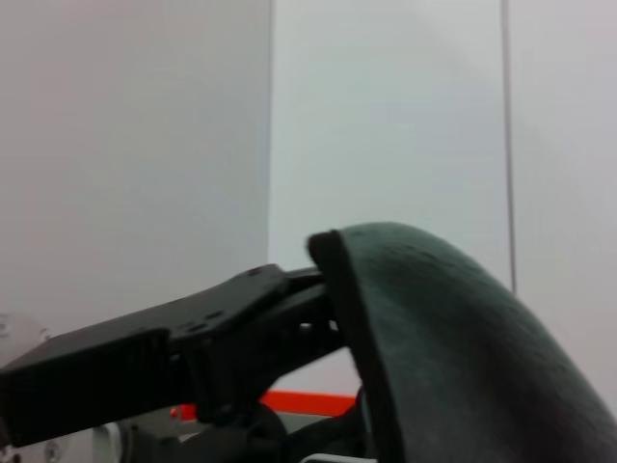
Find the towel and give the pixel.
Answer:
(443,348)

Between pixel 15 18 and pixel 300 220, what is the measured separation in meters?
0.434

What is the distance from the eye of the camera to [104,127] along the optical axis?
0.757 metres

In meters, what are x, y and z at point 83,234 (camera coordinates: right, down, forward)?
(-0.286, 0.002, 0.727)

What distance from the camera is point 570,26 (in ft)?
1.810

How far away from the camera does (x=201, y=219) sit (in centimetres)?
83.8

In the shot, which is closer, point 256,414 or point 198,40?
point 256,414

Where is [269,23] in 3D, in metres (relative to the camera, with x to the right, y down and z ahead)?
(-0.074, -0.343, 0.960)

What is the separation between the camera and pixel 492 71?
2.015ft

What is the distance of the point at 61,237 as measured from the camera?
70.9 centimetres

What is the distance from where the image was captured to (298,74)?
0.884 meters

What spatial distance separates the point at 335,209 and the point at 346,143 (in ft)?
0.296

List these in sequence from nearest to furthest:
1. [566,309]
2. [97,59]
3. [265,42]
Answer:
1. [566,309]
2. [97,59]
3. [265,42]

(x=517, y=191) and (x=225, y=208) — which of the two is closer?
(x=517, y=191)

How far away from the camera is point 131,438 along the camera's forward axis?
528mm

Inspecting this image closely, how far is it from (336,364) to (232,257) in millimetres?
230

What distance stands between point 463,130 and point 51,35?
0.510 m

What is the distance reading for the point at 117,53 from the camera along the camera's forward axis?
2.556 ft
